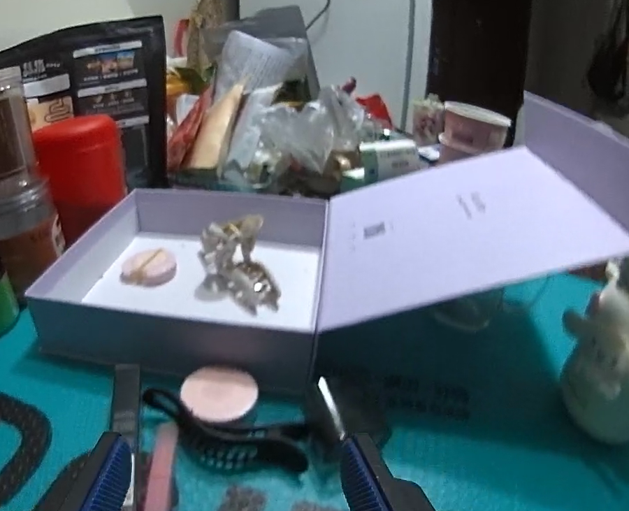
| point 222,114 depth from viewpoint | 0.55 meters. |
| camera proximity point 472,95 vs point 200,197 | Point 200,197. |
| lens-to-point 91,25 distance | 0.43 meters. |
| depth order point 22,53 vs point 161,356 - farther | Point 22,53. |
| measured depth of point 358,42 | 1.04 meters. |
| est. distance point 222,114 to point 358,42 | 0.66 meters. |
